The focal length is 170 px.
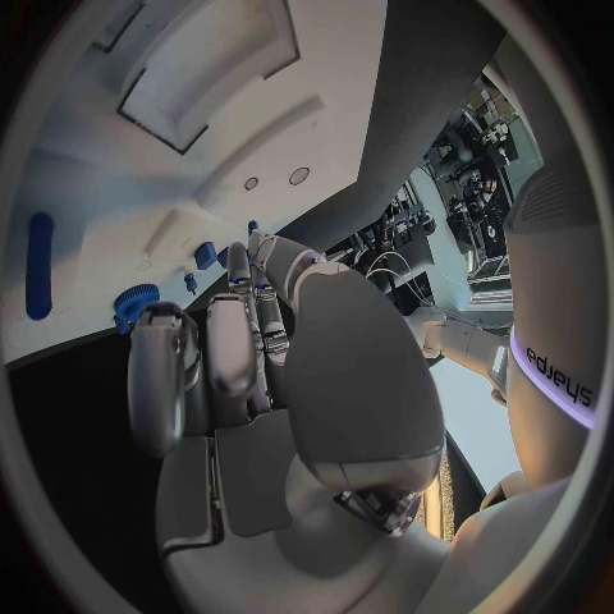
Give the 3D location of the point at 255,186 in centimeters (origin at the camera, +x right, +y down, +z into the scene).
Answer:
(-4.0, -8.3, 13.3)

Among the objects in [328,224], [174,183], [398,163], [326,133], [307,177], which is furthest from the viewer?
[328,224]

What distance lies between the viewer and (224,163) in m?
0.10

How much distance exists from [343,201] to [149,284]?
0.32 m

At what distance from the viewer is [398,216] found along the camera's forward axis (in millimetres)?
1279

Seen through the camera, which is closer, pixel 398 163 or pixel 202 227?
pixel 202 227

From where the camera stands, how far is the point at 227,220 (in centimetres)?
15.5

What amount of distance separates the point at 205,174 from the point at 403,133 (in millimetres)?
234

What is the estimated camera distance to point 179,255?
152 mm

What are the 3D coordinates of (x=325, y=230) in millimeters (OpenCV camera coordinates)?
(58, -150, 409)

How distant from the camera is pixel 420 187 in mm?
2323

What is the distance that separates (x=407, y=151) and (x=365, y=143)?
120mm

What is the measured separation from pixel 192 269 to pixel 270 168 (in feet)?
0.48

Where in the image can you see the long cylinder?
(40, 265)

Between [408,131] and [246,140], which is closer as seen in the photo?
[246,140]

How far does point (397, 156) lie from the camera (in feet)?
0.69

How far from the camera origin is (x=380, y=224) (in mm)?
704

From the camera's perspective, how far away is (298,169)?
0.465 ft
